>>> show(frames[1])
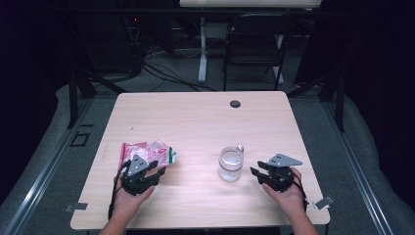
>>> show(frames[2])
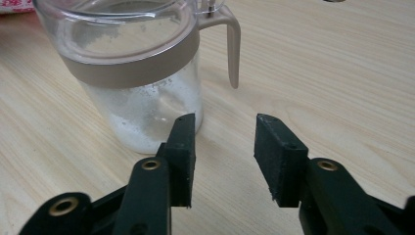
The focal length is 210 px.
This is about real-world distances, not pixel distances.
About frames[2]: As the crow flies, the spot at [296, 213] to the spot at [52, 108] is 9.0 inches.
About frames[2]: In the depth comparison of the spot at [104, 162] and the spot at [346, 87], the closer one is the spot at [104, 162].
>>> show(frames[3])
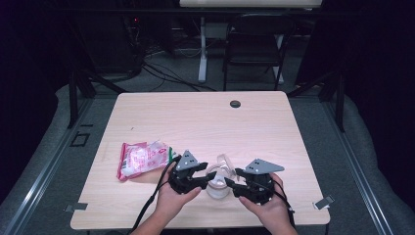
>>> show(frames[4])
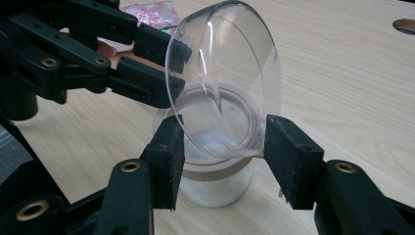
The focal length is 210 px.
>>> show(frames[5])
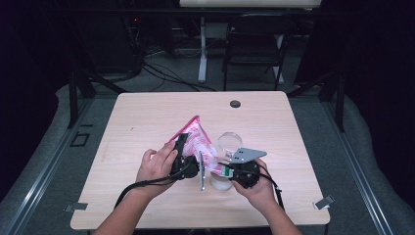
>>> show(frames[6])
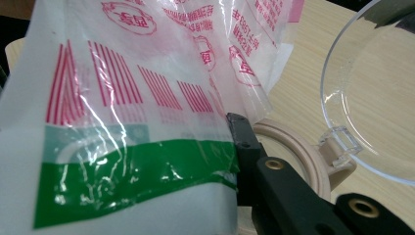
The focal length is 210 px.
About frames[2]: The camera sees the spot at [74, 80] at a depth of 8.9 inches.
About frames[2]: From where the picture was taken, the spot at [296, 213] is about 5.6 inches away.
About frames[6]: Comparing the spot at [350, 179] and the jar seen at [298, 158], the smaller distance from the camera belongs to the jar seen at [298, 158].
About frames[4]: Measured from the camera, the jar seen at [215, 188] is 6.8 inches away.
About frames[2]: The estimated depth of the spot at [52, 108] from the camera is 8.0 inches.
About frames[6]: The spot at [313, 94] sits 11.2 inches from the camera.
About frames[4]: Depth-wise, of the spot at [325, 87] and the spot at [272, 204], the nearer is the spot at [272, 204].
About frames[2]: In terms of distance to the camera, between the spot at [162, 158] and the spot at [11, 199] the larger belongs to the spot at [11, 199].
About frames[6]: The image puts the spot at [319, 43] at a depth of 14.1 inches.
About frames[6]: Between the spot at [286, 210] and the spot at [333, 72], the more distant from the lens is the spot at [333, 72].
